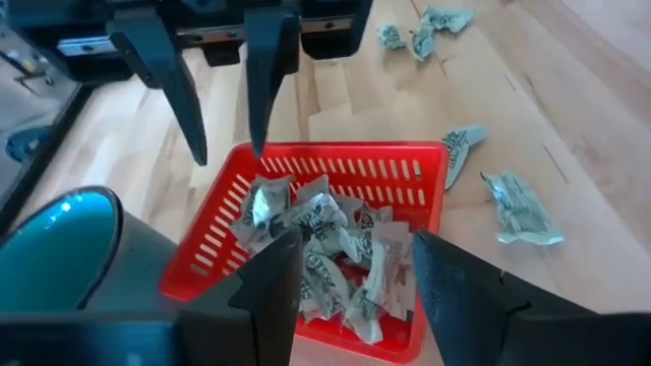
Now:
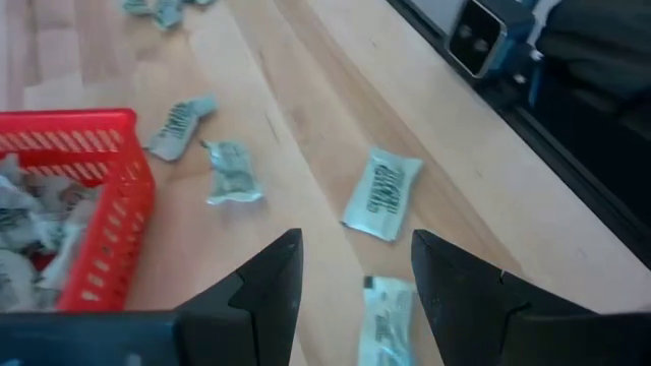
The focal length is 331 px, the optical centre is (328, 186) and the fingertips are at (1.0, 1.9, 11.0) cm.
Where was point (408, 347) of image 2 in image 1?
out of view
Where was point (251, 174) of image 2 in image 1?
[541, 213]
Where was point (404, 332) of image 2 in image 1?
out of view
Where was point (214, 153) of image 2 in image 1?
[496, 186]
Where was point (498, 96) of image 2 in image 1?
out of view
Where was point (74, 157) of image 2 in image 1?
[371, 181]
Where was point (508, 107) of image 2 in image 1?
out of view
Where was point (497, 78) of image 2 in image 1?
out of view
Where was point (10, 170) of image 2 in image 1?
[325, 189]
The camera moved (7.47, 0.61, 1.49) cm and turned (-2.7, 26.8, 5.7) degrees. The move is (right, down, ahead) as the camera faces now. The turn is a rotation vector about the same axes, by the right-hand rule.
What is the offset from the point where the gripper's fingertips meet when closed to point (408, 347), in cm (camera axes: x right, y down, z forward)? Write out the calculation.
Same point in image 1: out of view, so can't triangulate
Depth ≈ 15.9 cm
Right of the camera = (x - centre x) * depth / focal length = (408 - 328) * 15.9 / 331 = 3.8 cm
Down from the camera = (y - centre y) * depth / focal length = (347 - 186) * 15.9 / 331 = 7.7 cm
From the fingertips = (right, down, depth) - fingertips = (3.8, 7.7, 15.9) - (1.0, 1.9, 11.0) = (2.8, 5.8, 4.9) cm
Between the fingers? no
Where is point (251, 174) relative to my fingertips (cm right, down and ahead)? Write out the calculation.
Same point in image 1: (541, 213)
Lens distortion: small
Corrected for the turn = (541, 213) rotated by (2.7, -26.8, -5.7) degrees = (363, 183)
Parallax in x = 363 - 251 = 112 px
Pixels from centre = 363 - 328 = 35 px
Depth = (focal length * move right - pixels from centre * move ahead) / parallax = (331 * 7.47 - 35 * 1.49) / 112 = (2472.57 - 52.15) / 112 = 2420.42 / 112 = 21.6 cm
Right of the camera = (x - centre x) * depth / focal length = (251 - 328) * 21.6 / 331 = -5.0 cm
Down from the camera = (y - centre y) * depth / focal length = (174 - 186) * 21.6 / 331 = -0.8 cm
From the fingertips = (right, down, depth) - fingertips = (-5.0, -0.8, 21.6) - (1.0, 1.9, 11.0) = (-6.0, -2.7, 10.6) cm
Between the fingers? no
